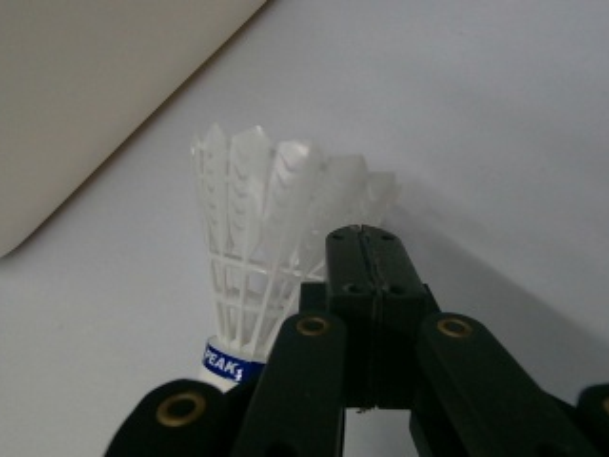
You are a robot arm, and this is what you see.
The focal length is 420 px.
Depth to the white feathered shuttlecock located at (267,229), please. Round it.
13 centimeters.
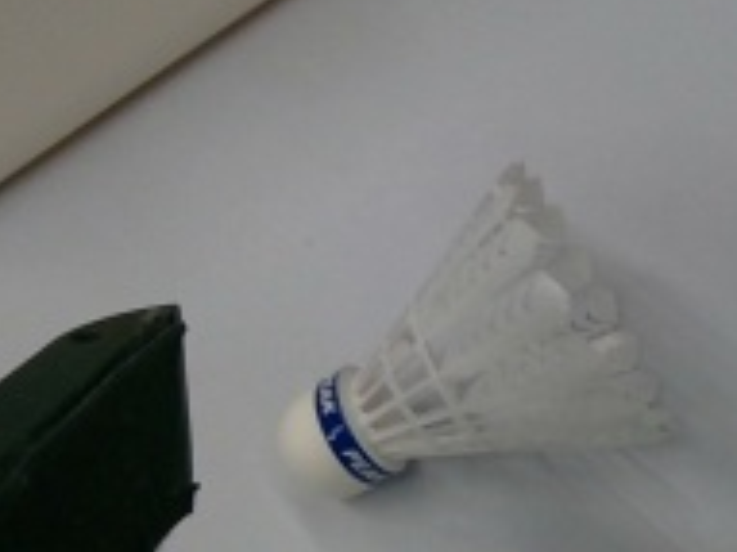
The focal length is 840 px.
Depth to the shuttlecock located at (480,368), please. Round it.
15 centimeters.
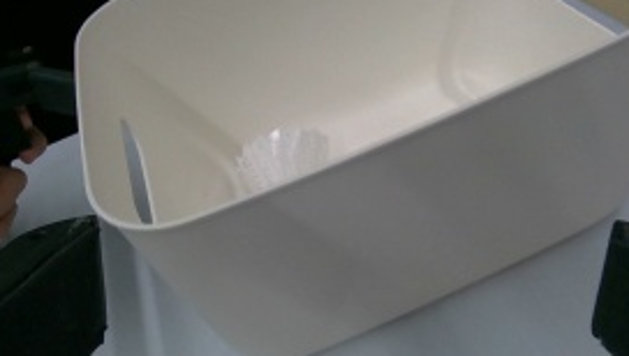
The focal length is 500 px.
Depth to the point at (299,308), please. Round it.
22 centimeters.
